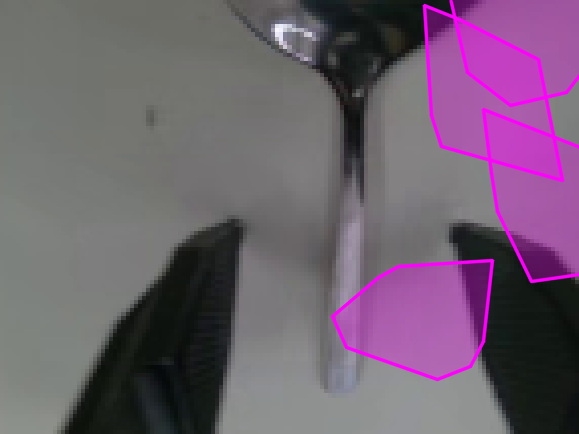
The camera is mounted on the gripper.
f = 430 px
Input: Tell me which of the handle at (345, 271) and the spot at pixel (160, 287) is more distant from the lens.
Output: I think the handle at (345, 271).
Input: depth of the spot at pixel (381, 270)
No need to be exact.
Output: Estimated at 11 centimetres.
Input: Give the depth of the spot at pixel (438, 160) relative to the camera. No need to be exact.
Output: Approximately 10 centimetres.
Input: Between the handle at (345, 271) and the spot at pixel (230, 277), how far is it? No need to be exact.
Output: Best guess: 4 centimetres.
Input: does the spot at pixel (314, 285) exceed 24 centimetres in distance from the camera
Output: no
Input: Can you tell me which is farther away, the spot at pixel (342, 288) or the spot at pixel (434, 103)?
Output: The spot at pixel (342, 288) is more distant.
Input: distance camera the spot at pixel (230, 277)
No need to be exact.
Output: Maybe 9 centimetres.
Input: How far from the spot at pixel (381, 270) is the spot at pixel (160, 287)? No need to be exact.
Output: I get 6 centimetres.
